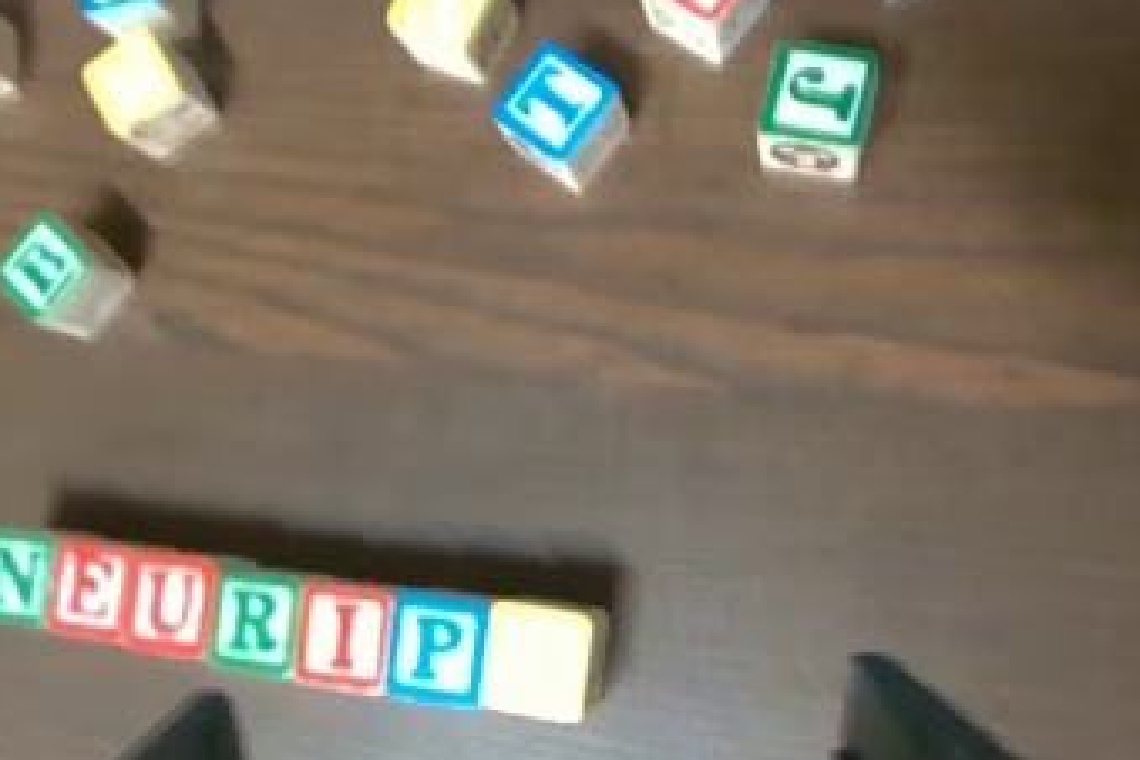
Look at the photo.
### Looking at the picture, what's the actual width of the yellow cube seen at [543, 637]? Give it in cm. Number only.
3.3

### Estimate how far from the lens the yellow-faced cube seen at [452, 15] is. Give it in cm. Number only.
35.6

